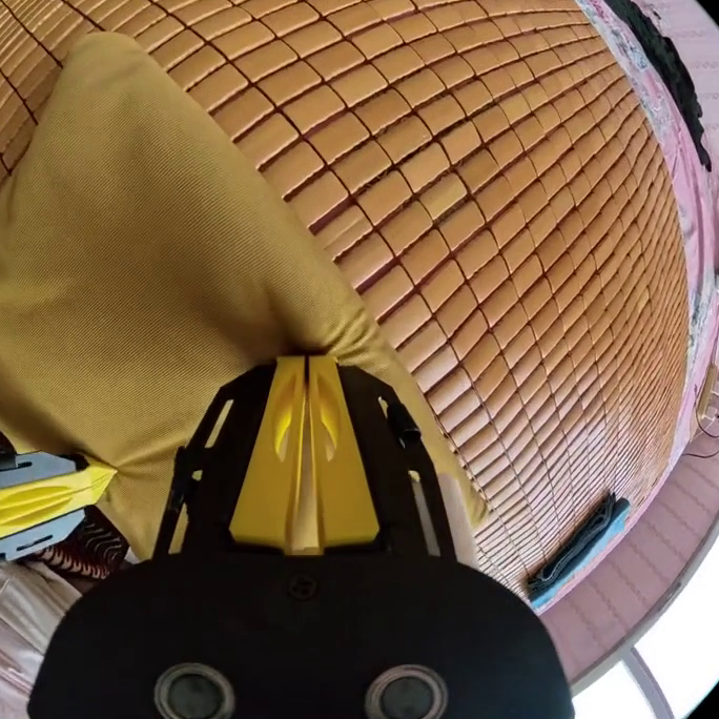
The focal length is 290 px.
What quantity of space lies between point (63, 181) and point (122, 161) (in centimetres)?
3.5

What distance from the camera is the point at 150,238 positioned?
0.102 m

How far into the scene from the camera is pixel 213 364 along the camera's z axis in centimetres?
13.1

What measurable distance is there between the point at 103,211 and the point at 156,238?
32 millimetres

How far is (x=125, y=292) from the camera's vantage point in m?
0.106

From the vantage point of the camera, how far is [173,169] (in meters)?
0.095

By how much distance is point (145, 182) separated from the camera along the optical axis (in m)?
0.093

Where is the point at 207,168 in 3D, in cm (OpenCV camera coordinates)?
(-6.3, -8.4, 10.0)

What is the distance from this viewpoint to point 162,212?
0.329ft

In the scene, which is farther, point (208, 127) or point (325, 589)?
point (208, 127)

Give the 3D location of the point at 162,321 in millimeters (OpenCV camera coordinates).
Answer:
(-92, -18, 117)

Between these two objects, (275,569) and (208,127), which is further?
(208,127)

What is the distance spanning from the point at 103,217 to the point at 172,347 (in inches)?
2.88

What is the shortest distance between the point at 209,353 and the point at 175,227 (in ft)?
0.203

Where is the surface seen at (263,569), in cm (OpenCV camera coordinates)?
(-1.6, 3.9, 4.5)

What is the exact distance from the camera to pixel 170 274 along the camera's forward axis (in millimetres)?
111

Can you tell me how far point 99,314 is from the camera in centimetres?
10.5

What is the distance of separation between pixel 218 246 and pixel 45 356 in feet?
0.388

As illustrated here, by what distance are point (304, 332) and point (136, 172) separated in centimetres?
11.1

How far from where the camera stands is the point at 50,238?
3.23 inches

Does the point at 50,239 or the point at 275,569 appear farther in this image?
the point at 50,239
